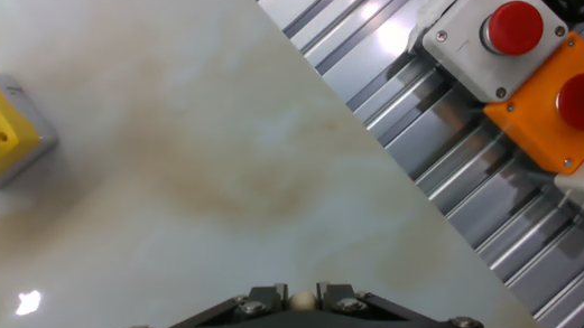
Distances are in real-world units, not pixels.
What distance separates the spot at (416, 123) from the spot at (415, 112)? 0.9 centimeters.
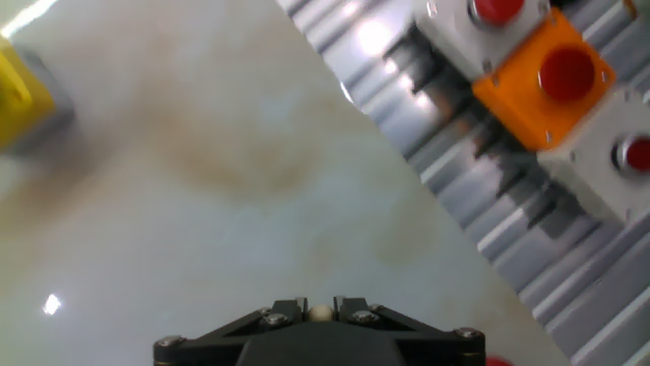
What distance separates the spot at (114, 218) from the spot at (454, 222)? 29.4 centimeters.
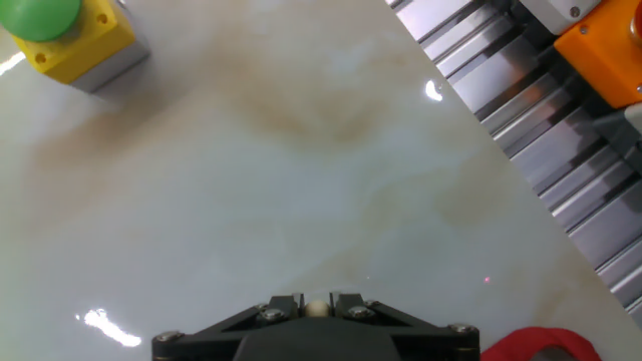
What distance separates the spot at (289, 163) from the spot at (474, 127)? 15.9 centimeters.
